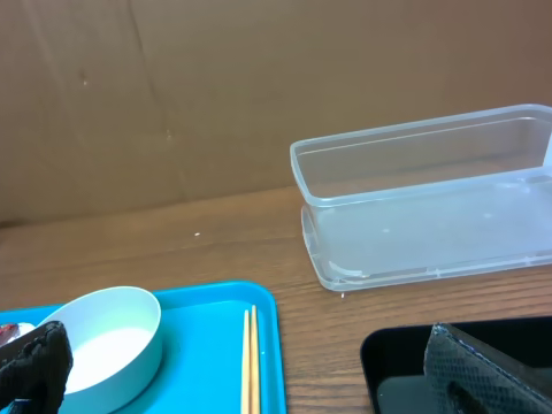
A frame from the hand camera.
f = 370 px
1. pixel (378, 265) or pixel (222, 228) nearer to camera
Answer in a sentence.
Pixel (378, 265) is closer.
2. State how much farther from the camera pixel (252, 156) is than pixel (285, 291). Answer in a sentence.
Pixel (252, 156) is 218 millimeters farther back.
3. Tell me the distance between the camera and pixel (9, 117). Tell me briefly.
Roughly 560 millimeters from the viewpoint.
